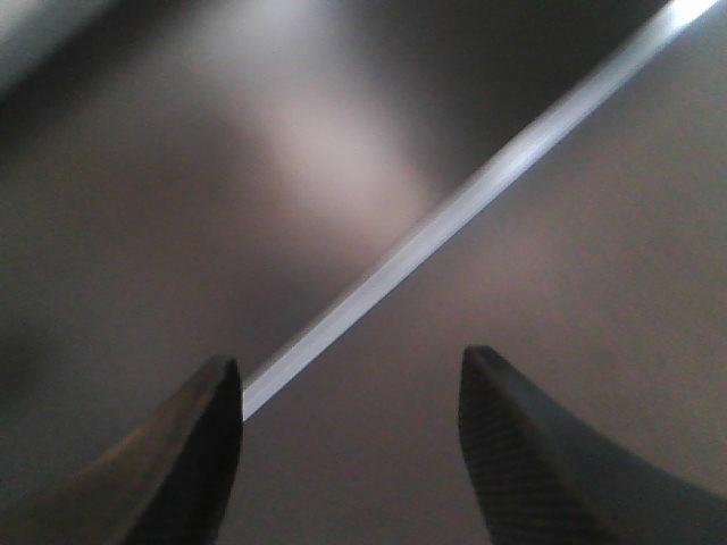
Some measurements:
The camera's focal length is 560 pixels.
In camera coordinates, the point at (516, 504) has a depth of 9.0 centimetres.
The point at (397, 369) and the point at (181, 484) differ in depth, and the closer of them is the point at (181, 484).
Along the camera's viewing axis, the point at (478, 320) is 45.7 centimetres out.
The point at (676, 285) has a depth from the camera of 43.4 centimetres.
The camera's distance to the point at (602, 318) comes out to 43.6 centimetres.
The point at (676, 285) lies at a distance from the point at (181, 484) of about 44.8 centimetres.
